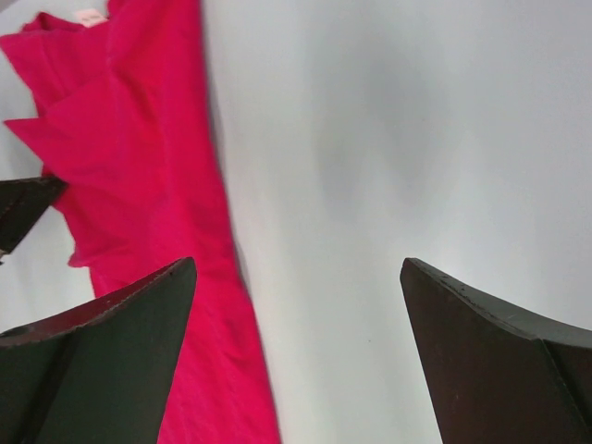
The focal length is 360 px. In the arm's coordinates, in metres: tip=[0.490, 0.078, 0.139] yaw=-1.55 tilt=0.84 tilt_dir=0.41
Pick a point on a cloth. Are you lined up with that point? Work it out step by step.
Cloth: pixel (117, 87)
Going straight down, the gripper lands at: (363, 228)
Offset right in the image ≈ -0.189 m
Offset up in the image ≈ 0.109 m
Image right, in the arm's axes = (cos(yaw), sin(yaw)) = (cos(-1.55), sin(-1.55)) = (0.021, -1.000)
Image up, in the arm's axes = (-sin(yaw), cos(yaw)) = (1.000, 0.021)
Move = offset right · image right + offset up · image up = -0.189 · (0.021, -1.000) + 0.109 · (1.000, 0.021) = (0.105, 0.191) m
Target = tip + move = (0.490, 0.078) + (0.105, 0.191) = (0.595, 0.269) m
Distance to move = √(0.105² + 0.191²) = 0.218 m
Lined up (within 0.02 m)? 0.218 ≥ 0.02, so no
